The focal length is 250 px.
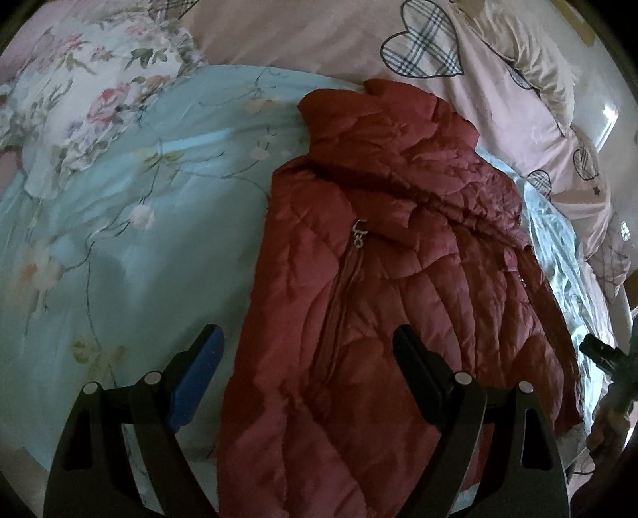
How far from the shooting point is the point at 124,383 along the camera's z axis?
0.435 ft

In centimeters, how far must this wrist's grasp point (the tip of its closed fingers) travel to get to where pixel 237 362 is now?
4.4

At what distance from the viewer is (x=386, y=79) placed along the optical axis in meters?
0.386

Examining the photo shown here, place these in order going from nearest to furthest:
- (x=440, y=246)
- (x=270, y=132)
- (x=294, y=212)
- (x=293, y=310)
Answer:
(x=293, y=310) → (x=294, y=212) → (x=440, y=246) → (x=270, y=132)

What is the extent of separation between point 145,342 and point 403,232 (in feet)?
0.825

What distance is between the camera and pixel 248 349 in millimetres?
127

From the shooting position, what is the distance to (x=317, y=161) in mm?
258

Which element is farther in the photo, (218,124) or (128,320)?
(218,124)

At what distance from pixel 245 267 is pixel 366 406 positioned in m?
0.150

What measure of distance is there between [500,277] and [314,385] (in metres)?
0.292

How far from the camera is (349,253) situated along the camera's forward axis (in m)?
0.219

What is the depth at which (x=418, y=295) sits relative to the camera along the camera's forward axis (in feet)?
0.683

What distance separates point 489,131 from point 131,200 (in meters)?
0.718

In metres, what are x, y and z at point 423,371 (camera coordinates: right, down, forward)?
(0.043, 0.041, 0.077)

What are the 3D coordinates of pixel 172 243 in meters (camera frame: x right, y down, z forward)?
(-0.127, -0.016, 0.206)

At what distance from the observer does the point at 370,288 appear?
0.665 feet

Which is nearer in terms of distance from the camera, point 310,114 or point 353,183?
point 353,183

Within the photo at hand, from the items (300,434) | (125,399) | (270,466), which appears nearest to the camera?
(125,399)

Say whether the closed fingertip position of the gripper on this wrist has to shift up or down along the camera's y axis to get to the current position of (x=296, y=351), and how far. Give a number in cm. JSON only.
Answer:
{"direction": "down", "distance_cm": 2.1}

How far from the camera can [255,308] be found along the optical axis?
0.485ft

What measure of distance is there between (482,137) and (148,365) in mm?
741

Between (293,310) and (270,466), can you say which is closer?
(270,466)

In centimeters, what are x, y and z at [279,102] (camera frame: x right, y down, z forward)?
(-4.8, -26.9, 35.5)

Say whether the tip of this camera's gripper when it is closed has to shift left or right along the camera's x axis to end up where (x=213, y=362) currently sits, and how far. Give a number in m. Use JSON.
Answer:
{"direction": "left", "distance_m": 0.041}

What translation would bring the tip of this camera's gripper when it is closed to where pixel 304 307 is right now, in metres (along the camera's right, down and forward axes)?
(-0.002, -0.003, 0.035)

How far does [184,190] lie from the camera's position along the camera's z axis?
241 mm

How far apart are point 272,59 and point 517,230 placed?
558mm
